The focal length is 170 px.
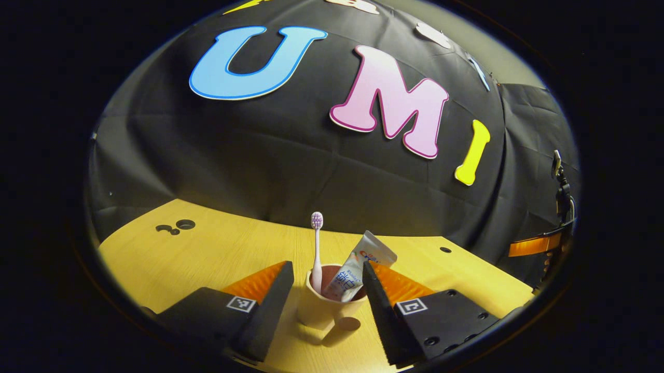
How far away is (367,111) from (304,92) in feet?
0.498

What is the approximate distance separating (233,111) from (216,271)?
35.9 centimetres

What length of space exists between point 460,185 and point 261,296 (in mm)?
697

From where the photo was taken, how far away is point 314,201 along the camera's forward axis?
15.93 inches

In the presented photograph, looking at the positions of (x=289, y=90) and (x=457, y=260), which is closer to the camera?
(x=289, y=90)

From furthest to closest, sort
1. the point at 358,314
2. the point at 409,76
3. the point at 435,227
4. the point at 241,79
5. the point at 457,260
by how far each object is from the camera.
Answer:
the point at 435,227, the point at 457,260, the point at 409,76, the point at 241,79, the point at 358,314

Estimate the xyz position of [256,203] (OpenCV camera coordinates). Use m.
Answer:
(-0.191, 0.038, 0.387)

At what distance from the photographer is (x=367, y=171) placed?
402 millimetres

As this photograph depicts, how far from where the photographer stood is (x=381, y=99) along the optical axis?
33.3 centimetres

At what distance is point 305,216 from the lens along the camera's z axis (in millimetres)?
417

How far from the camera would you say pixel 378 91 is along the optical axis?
0.325 m

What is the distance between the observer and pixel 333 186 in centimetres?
39.8

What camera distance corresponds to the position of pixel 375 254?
5.60 inches

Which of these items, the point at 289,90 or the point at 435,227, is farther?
the point at 435,227

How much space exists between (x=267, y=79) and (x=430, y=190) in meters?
0.576

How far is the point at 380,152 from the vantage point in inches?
15.29

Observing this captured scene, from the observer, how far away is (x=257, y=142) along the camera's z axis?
1.064 feet

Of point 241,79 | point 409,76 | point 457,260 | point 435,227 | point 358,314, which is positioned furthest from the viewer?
point 435,227

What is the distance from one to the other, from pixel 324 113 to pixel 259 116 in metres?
0.142

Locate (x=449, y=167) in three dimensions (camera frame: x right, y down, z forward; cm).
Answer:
(39.8, -9.1, 45.7)

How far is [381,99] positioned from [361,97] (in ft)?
0.173

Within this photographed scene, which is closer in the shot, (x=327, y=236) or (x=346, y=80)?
(x=346, y=80)

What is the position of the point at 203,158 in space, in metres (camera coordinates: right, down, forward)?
(-0.308, -0.088, 0.303)
